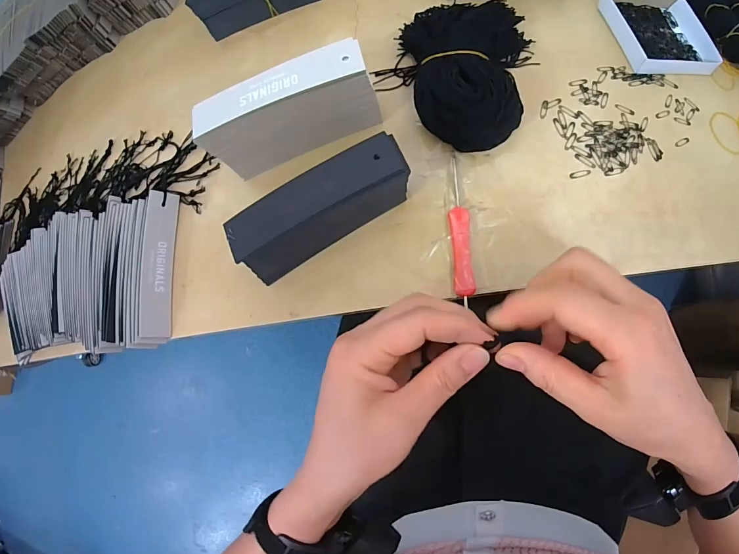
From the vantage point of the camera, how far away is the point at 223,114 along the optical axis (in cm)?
25.3

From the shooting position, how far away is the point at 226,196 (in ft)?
1.104

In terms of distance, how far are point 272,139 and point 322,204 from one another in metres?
0.081

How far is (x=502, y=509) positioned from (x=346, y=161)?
0.332 metres

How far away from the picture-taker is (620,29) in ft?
0.915

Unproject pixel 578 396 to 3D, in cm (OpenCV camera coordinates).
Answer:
(10.2, 5.9, 17.4)

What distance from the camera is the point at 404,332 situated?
7.99 inches

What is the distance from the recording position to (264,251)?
27.2cm

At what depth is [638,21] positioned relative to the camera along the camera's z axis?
283 millimetres

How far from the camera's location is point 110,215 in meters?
0.329

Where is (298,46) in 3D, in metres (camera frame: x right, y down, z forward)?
(-0.081, -0.231, 0.356)

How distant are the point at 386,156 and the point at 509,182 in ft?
0.343

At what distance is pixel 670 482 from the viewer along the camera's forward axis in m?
0.189

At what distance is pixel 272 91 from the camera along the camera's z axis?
0.813 ft

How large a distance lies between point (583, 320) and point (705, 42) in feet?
1.211

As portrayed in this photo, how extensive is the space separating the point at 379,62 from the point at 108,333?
0.343 m

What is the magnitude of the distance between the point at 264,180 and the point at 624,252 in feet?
0.974

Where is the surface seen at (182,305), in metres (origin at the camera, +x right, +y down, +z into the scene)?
(-0.170, 0.021, 0.335)
